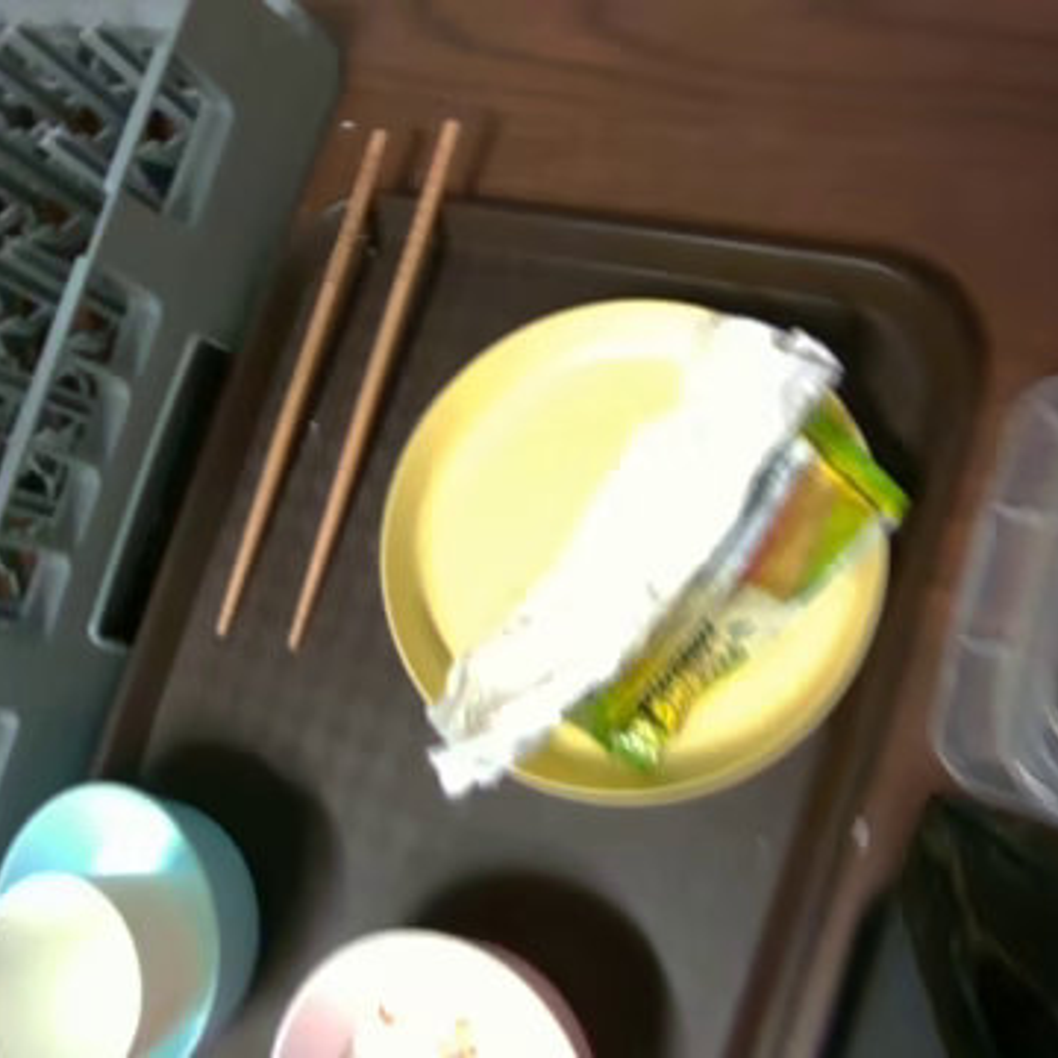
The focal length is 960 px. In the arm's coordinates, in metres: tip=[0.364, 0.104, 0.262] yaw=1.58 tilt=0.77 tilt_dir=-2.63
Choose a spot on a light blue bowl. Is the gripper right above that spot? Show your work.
Light blue bowl: pixel (101, 833)
Going straight down, the gripper lands at: (747, 787)
Offset right in the picture ≈ -0.254 m
Offset up in the picture ≈ -0.024 m
Picture right, in the arm's axes = (cos(yaw), sin(yaw)) = (cos(1.58), sin(1.58)) = (-0.009, 1.000)
Picture up, in the arm's axes = (-sin(yaw), cos(yaw)) = (-1.000, -0.009)
Move = offset right × picture right + offset up × picture up = -0.254 × (-0.009, 1.000) + (-0.024) × (-1.000, -0.009) = (0.026, -0.254) m
Goal = tip + move = (0.364, 0.104) + (0.026, -0.254) = (0.390, -0.150) m
Length of the move = √(0.026² + (-0.254)²) = 0.255 m
Lined up (within 0.02 m)? 0.255 ≥ 0.02, so no
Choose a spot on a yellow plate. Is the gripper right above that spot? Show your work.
Yellow plate: pixel (533, 421)
Going straight down, the gripper lands at: (747, 787)
Offset right in the picture ≈ -0.073 m
Offset up in the picture ≈ 0.142 m
Picture right, in the arm's axes = (cos(yaw), sin(yaw)) = (cos(1.58), sin(1.58)) = (-0.009, 1.000)
Picture up, in the arm's axes = (-sin(yaw), cos(yaw)) = (-1.000, -0.009)
Move = offset right × picture right + offset up × picture up = -0.073 × (-0.009, 1.000) + 0.142 × (-1.000, -0.009) = (-0.141, -0.074) m
Goal = tip + move = (0.364, 0.104) + (-0.141, -0.074) = (0.223, 0.030) m
Length of the move = √((-0.141)² + (-0.074)²) = 0.159 m
Lined up (within 0.02 m)? 0.159 ≥ 0.02, so no
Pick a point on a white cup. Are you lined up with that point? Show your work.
White cup: pixel (89, 968)
Going straight down, the gripper lands at: (747, 787)
Offset right in the picture ≈ -0.221 m
Offset up in the picture ≈ -0.066 m
Picture right, in the arm's axes = (cos(yaw), sin(yaw)) = (cos(1.58), sin(1.58)) = (-0.009, 1.000)
Picture up, in the arm's axes = (-sin(yaw), cos(yaw)) = (-1.000, -0.009)
Move = offset right × picture right + offset up × picture up = -0.221 × (-0.009, 1.000) + (-0.066) × (-1.000, -0.009) = (0.068, -0.220) m
Goal = tip + move = (0.364, 0.104) + (0.068, -0.220) = (0.432, -0.116) m
Length of the move = √(0.068² + (-0.220)²) = 0.230 m
Lined up (within 0.02 m)? 0.230 ≥ 0.02, so no
